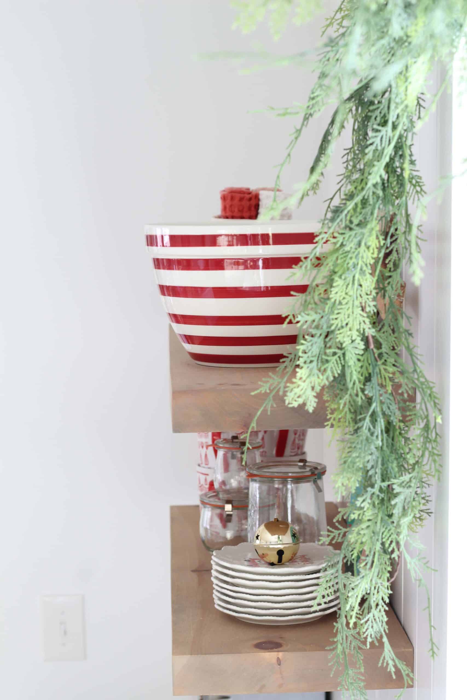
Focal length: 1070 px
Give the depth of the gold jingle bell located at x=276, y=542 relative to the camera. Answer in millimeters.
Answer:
Somewhere near 1336 mm.
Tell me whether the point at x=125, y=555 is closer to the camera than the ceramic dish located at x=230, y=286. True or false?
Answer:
False
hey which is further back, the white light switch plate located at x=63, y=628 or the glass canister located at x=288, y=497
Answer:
The white light switch plate is more distant.
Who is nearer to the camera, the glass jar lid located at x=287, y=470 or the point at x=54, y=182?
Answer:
Should be the glass jar lid located at x=287, y=470.
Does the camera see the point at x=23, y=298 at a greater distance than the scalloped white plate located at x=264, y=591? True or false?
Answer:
True
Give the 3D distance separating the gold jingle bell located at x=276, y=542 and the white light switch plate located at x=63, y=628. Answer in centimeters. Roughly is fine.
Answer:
Looks like 98 cm.
